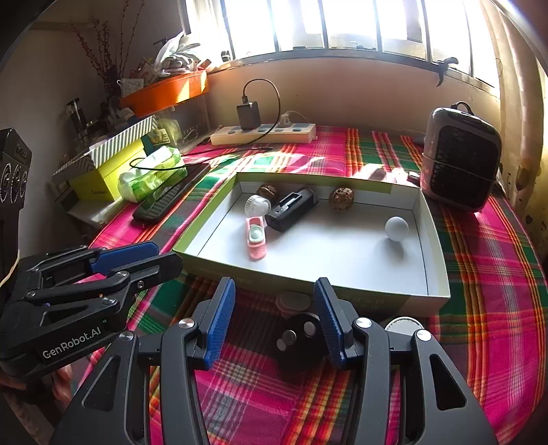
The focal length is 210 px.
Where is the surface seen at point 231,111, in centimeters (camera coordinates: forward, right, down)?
(58.4, -12.9, -37.3)

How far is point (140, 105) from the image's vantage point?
42.9 cm

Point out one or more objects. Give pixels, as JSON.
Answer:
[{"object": "plaid cloth", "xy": [480, 274]}]

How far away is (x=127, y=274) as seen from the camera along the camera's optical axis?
96mm

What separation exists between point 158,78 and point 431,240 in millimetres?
632

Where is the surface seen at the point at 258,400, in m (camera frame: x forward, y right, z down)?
(0.113, -0.010, 0.122)

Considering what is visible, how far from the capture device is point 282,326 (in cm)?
13.9

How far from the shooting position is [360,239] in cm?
20.7

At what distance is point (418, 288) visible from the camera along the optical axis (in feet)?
0.499

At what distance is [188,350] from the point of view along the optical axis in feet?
0.215

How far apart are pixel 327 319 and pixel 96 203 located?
58.7cm

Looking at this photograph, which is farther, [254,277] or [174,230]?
[174,230]

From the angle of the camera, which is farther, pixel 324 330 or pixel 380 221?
pixel 380 221

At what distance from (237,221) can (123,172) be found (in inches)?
13.94

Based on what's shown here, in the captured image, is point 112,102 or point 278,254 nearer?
point 278,254

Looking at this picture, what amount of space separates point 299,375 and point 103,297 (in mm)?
134

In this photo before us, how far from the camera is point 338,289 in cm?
13.6

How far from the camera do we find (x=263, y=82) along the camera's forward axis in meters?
0.496
